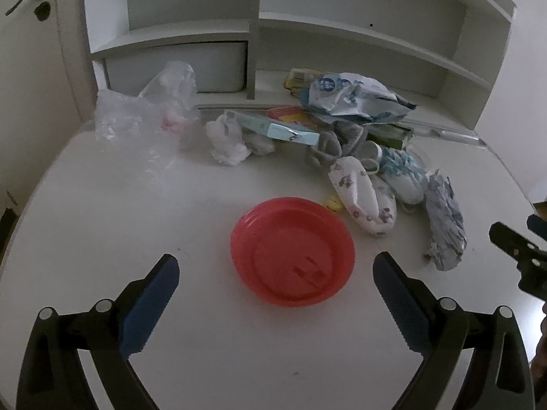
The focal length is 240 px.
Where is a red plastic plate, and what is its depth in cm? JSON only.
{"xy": [293, 251], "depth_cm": 17.3}
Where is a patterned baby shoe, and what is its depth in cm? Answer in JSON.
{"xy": [364, 194], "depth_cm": 19.0}
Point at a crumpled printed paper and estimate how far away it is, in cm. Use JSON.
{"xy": [445, 226], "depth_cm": 16.2}
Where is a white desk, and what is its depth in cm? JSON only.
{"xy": [195, 344], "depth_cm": 13.3}
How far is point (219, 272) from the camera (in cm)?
17.3
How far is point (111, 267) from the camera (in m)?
0.162
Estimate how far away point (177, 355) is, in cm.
12.6
